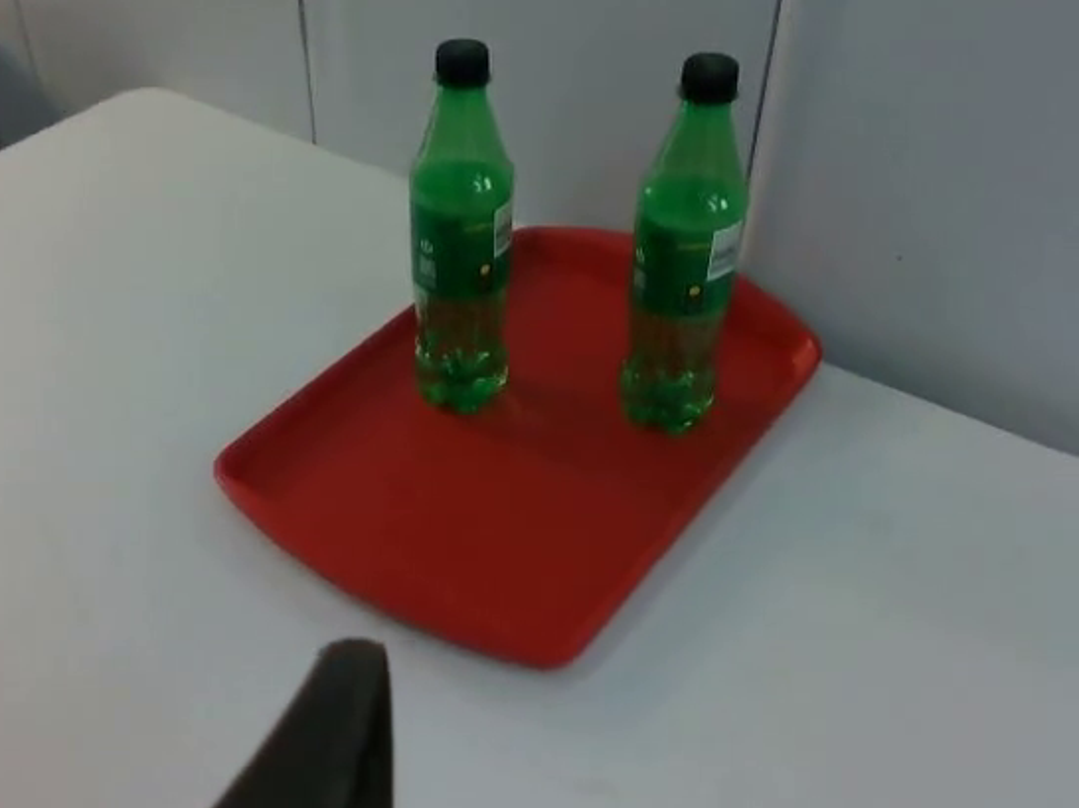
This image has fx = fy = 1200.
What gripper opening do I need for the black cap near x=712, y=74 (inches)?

Around 1in across.

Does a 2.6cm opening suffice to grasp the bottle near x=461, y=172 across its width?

No

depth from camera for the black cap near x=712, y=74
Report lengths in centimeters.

Estimated at 64cm.

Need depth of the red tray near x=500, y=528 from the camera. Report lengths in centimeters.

The camera is 70cm from the red tray near x=500, y=528.

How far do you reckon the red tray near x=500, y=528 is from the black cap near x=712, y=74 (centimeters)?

Around 28cm.

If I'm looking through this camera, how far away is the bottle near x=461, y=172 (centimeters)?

The depth is 67cm.

